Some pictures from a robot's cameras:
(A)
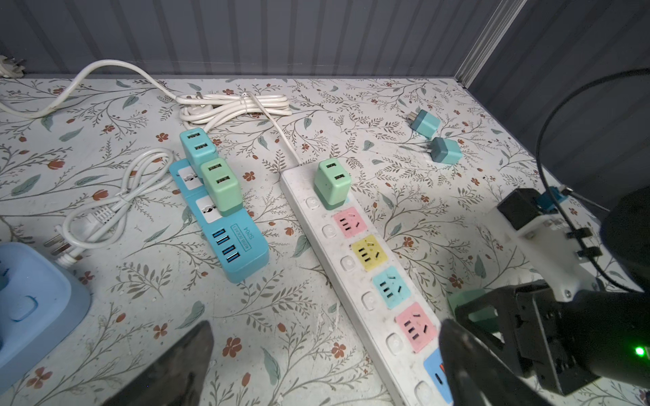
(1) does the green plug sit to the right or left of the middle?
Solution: left
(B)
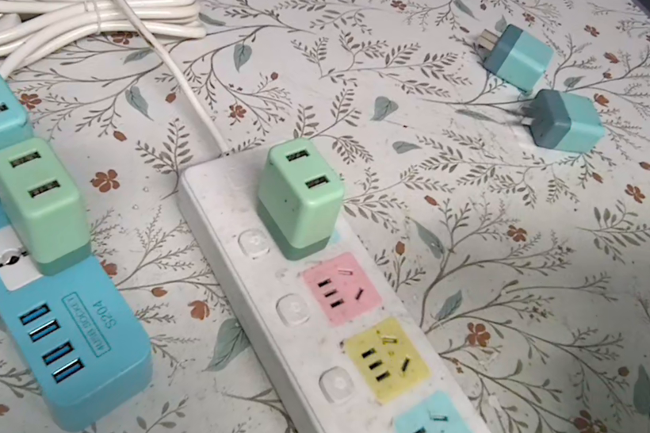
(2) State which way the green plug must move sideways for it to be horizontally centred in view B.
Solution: right
